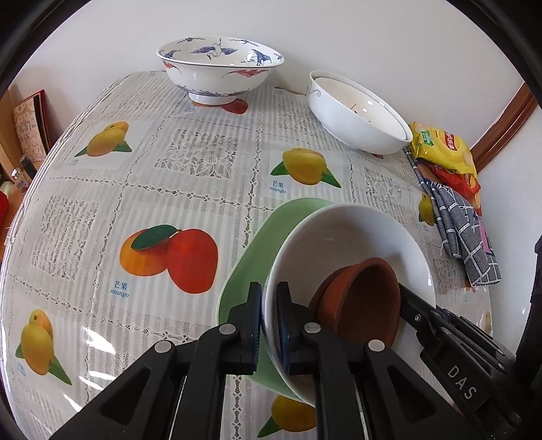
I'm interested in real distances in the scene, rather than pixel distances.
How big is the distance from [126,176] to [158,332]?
148 millimetres

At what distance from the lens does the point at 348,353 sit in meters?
0.067

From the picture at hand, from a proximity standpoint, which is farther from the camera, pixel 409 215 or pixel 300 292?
pixel 409 215

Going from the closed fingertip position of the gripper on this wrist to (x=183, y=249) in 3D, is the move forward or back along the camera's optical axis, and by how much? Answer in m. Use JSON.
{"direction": "forward", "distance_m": 0.026}

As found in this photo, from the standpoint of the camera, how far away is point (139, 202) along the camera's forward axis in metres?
0.161

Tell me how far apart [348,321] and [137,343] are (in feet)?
0.484

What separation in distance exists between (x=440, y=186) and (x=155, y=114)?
46.6 cm

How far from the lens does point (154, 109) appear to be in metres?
0.217

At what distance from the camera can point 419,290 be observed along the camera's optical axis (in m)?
0.114

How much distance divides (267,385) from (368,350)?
0.248 feet

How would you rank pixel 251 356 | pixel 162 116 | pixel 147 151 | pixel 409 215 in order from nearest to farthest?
pixel 251 356 < pixel 147 151 < pixel 162 116 < pixel 409 215

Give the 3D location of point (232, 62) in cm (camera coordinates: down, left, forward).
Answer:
(-29.3, 5.9, 25.9)

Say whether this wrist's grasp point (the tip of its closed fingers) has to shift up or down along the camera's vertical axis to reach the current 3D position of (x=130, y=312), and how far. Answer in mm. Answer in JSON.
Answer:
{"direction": "down", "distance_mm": 23}

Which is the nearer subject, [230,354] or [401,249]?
[230,354]

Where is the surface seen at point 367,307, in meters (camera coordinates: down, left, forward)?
(0.046, -0.064, 0.117)

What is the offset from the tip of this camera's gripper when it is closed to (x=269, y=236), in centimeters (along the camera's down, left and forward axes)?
(-3.4, -0.1, 0.8)

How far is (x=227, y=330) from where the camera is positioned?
7.7 centimetres

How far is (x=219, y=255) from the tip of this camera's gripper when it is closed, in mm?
54

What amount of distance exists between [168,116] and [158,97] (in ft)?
0.217

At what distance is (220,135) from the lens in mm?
221

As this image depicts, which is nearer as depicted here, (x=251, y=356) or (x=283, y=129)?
(x=251, y=356)

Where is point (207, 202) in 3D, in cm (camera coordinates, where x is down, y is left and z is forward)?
(-2.9, 5.3, 17.9)

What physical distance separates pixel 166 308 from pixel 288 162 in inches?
7.35

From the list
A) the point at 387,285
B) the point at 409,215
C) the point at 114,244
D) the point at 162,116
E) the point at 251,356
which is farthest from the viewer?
the point at 409,215

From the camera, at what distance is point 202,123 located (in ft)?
0.735

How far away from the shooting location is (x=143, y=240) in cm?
14.9

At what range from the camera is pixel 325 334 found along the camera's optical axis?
0.074 m
